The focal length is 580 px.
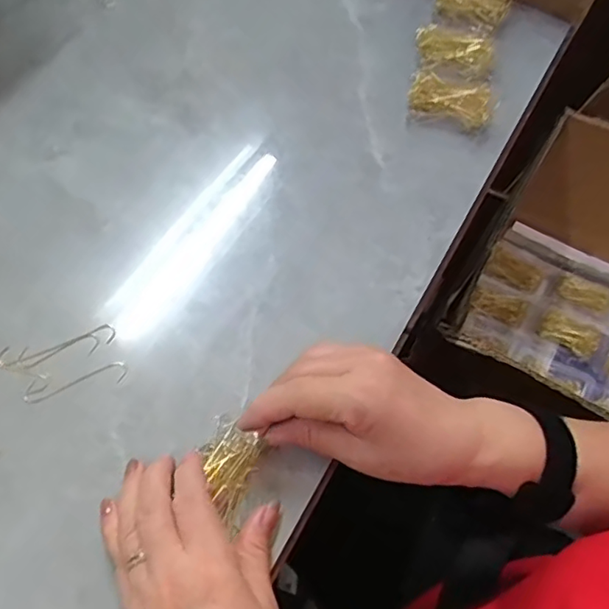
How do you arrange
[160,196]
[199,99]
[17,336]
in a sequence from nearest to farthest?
[17,336], [160,196], [199,99]

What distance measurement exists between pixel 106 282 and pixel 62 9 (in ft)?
1.06

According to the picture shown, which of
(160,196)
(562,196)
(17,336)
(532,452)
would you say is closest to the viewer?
(532,452)

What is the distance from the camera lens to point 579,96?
768mm

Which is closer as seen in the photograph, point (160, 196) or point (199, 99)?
point (160, 196)

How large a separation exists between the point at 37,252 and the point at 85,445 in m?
0.15

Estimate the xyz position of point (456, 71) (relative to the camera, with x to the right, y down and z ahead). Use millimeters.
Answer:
(137, -212, 534)

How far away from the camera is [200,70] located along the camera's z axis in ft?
1.71

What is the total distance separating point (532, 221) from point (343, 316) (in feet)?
1.52

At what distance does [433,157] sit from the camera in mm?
493

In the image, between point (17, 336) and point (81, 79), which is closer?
point (17, 336)

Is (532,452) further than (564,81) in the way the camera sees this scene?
No

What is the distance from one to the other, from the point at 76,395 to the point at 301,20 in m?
0.42

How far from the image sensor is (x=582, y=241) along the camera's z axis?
756mm

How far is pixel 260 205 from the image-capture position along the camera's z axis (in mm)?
449

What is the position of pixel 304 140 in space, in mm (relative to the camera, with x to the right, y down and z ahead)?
(0, -135, 482)

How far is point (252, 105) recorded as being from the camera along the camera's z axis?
509mm

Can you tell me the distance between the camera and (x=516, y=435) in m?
0.33

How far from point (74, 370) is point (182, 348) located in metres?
0.07

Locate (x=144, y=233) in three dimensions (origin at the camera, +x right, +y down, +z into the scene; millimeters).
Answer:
(-118, -52, 425)

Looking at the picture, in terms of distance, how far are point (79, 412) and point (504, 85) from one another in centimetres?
45.5

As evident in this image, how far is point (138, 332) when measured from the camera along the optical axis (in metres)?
0.39

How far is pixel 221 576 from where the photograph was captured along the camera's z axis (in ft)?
0.89
